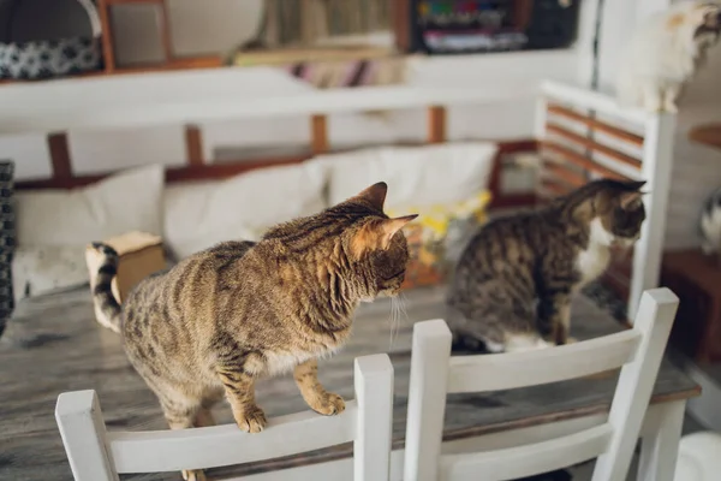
* **the white throw pillow at column 412, row 173 depth (from camera):** 8.4 feet
* **farther from lens, point column 576, row 267 or the chair slat at column 230, row 441:** point column 576, row 267
* **viewer distance to point column 668, row 379:** 5.7 feet
